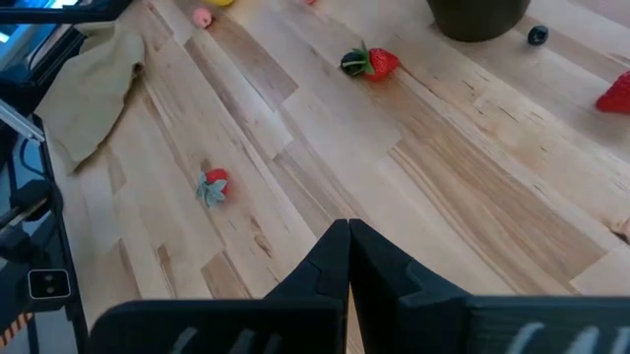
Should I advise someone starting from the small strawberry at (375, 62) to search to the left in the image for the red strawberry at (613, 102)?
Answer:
no
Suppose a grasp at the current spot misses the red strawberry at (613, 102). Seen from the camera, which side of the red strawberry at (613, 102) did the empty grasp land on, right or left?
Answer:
left
